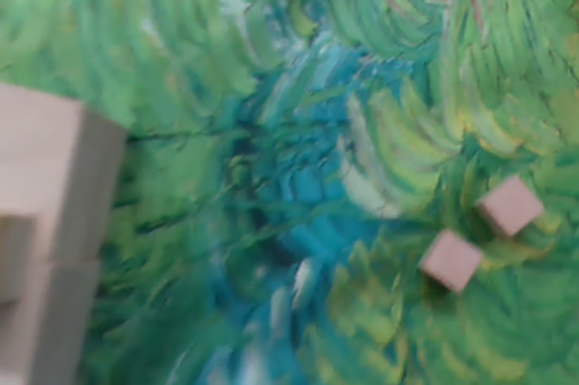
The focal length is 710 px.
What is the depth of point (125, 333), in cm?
30.9
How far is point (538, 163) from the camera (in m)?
0.33
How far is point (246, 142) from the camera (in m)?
0.32
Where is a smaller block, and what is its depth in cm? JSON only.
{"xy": [451, 259], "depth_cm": 30.6}
